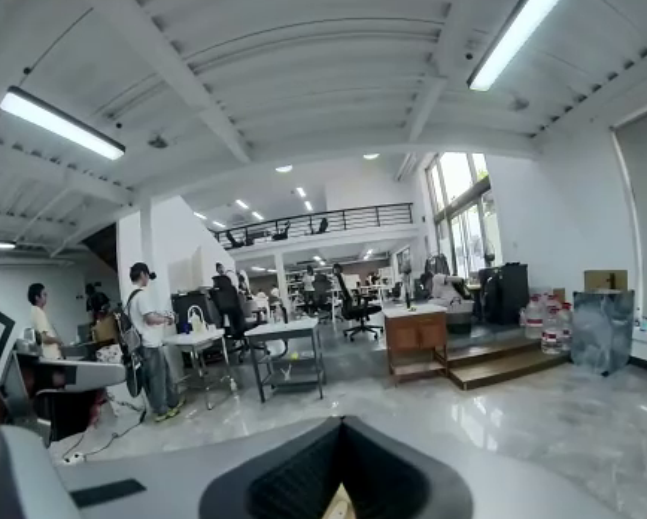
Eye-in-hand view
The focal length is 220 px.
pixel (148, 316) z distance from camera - 1.9 m.
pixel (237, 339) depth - 2.8 m.
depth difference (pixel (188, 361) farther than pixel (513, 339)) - 0.6 m.
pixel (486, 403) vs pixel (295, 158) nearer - Pixel (486, 403).
